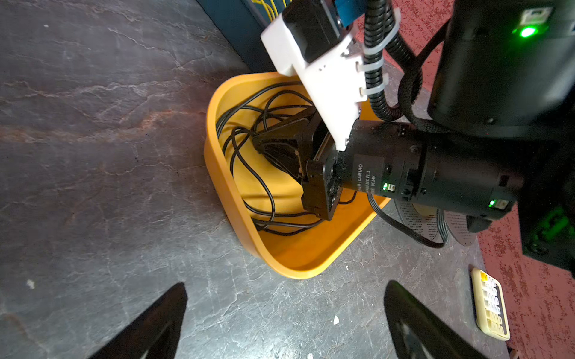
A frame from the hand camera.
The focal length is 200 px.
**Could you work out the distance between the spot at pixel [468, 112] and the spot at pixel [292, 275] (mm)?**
around 140 mm

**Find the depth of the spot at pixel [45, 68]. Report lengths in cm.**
around 14.9 cm

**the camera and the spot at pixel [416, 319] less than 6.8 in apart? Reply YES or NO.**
YES

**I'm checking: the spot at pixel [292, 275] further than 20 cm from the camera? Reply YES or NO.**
NO

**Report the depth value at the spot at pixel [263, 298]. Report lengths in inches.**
around 7.9 in

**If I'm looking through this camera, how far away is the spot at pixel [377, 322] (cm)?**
around 28.1 cm

